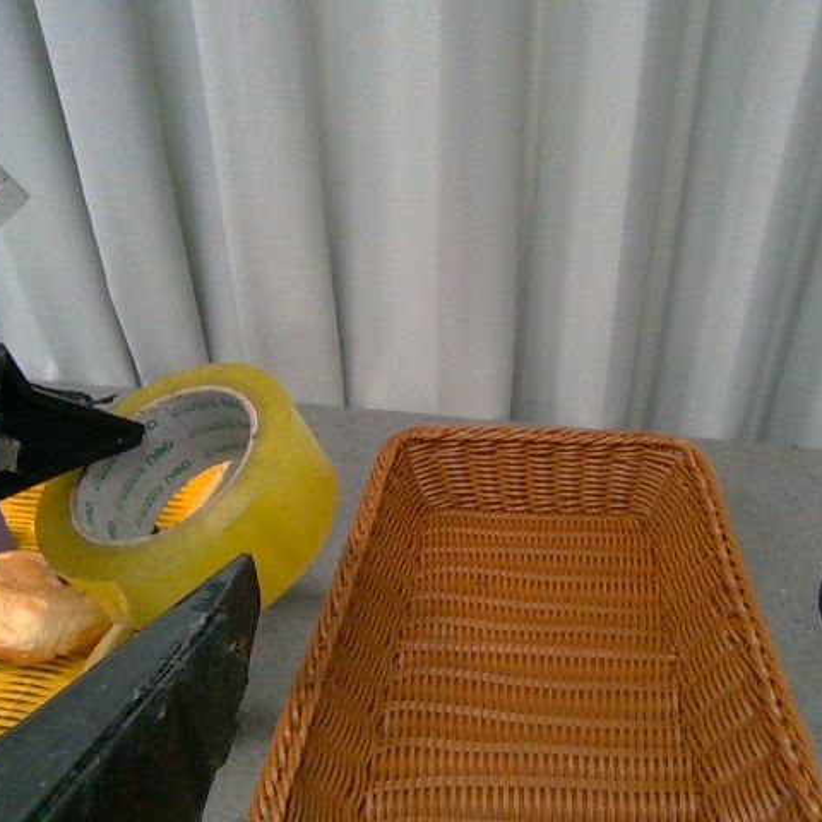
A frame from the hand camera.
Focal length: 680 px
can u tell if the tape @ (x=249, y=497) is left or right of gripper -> left
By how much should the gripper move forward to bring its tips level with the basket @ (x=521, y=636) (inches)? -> 9.0 in
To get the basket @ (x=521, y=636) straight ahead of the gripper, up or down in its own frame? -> down
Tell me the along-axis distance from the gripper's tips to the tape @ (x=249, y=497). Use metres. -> 0.142 m
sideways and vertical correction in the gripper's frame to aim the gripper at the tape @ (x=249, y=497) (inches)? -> left 3.8 in / down 3.6 in
